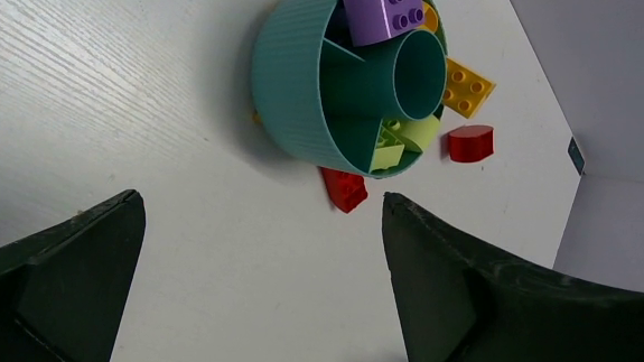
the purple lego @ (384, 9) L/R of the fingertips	right
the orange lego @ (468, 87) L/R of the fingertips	right
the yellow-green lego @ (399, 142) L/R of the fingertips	right
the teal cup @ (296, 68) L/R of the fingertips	right
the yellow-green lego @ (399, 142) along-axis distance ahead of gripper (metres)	0.137
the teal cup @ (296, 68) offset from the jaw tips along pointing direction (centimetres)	14.1
